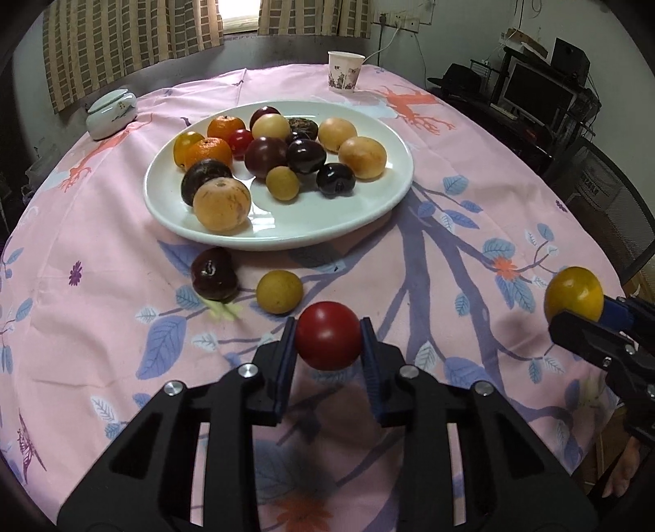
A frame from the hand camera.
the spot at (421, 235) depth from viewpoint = 7.6 in
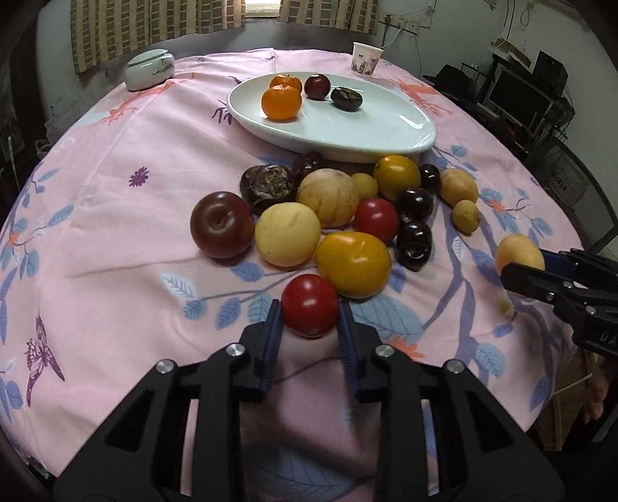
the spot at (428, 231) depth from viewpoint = 5.6 in
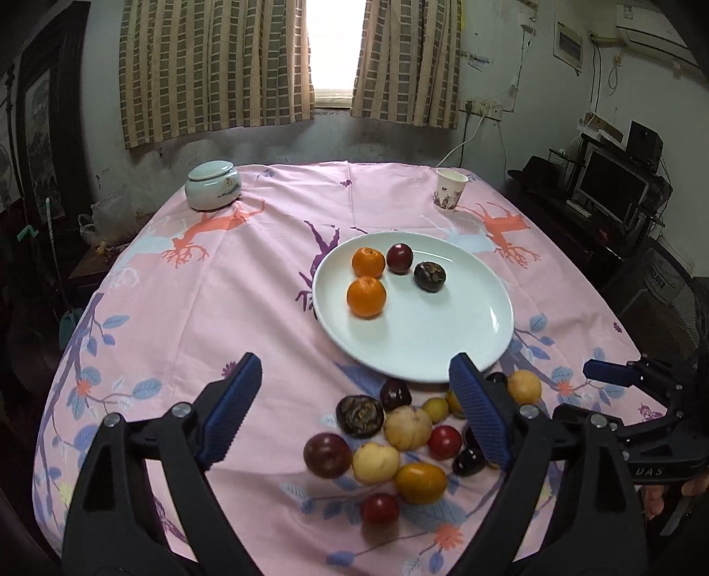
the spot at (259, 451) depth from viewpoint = 7.8 in
